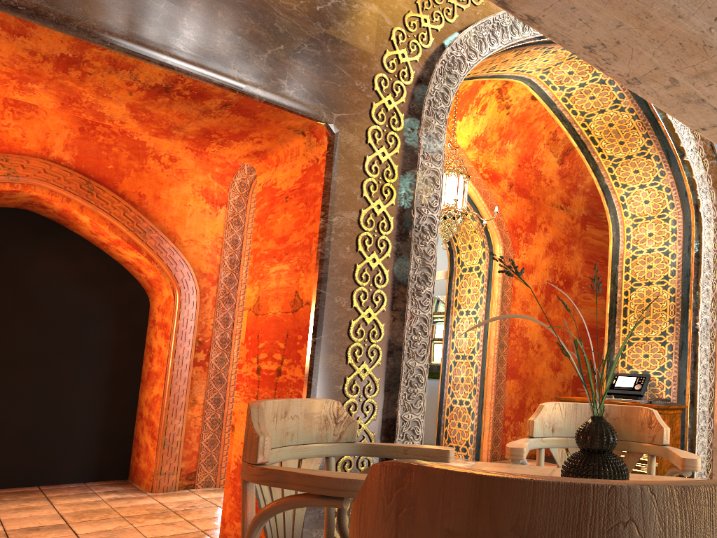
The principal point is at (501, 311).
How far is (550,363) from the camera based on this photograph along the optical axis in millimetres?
9674

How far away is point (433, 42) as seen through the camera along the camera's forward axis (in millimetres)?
4129

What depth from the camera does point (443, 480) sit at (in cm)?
77

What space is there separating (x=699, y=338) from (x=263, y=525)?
5529 millimetres

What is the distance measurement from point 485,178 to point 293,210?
523cm

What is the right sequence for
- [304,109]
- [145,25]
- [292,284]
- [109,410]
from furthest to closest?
[109,410] → [292,284] → [304,109] → [145,25]

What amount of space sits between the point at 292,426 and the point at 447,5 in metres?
3.34

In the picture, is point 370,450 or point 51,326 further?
point 51,326

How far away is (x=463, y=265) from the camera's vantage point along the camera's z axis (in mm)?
9435

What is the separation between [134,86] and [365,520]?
10.8ft

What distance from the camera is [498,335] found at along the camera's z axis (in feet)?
28.8

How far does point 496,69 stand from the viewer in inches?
222

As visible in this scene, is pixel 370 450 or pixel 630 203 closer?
pixel 370 450

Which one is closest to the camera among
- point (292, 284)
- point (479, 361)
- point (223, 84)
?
point (223, 84)

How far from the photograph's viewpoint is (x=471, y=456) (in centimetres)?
879

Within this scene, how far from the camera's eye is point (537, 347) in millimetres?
9474

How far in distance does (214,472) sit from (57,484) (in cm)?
144

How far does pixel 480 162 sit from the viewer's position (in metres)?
8.73

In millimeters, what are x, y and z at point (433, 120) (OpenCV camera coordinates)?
(-477, -1268, 3963)

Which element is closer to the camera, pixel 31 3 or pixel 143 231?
pixel 31 3

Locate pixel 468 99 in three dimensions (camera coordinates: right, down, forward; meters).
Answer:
(-0.51, -2.88, 8.10)

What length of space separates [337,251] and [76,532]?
2953 mm

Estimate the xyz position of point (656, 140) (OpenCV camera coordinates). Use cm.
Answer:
(162, -184, 640)
